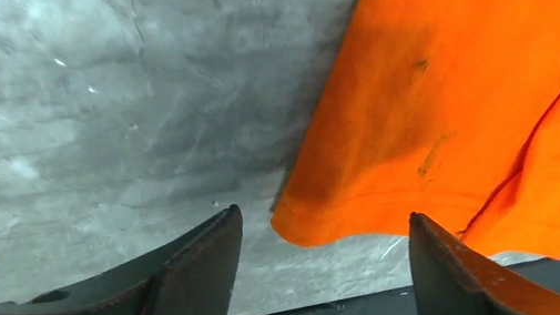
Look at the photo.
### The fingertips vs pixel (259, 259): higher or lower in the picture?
higher

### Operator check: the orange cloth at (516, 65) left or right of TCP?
right

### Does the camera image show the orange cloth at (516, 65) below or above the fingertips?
above

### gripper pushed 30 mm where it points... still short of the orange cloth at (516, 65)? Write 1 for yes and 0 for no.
1

